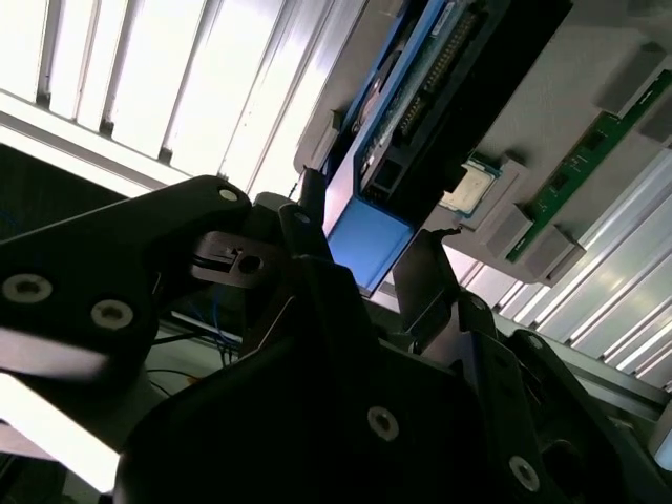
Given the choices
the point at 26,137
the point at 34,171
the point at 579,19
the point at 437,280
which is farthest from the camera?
the point at 34,171

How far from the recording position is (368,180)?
0.402 feet

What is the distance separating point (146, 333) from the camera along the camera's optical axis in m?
0.064

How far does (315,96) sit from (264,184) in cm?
7.0

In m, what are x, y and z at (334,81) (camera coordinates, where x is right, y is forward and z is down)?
(0.000, 0.249, -0.101)

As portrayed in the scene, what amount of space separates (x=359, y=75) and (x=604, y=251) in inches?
8.81

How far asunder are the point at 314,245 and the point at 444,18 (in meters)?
0.080

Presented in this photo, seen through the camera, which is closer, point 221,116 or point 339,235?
point 339,235

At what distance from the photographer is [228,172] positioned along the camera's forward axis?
286mm

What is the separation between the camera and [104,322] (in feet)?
0.203

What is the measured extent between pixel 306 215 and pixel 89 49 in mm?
220

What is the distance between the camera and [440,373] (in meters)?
0.089

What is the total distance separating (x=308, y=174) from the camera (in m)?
0.147

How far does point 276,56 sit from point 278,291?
0.642 feet

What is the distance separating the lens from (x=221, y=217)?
99 millimetres

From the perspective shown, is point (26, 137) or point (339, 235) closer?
point (339, 235)

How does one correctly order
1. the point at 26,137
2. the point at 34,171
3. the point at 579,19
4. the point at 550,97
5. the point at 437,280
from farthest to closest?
the point at 34,171
the point at 26,137
the point at 550,97
the point at 579,19
the point at 437,280

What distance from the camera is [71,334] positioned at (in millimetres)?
58

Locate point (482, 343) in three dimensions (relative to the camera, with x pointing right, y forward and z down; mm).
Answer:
(34, 95, 22)

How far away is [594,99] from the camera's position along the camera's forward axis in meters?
0.250

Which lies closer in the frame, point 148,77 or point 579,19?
point 579,19

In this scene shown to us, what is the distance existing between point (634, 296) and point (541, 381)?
29.2 cm

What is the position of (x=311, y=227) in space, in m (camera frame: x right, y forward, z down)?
(-0.006, 0.112, -0.006)
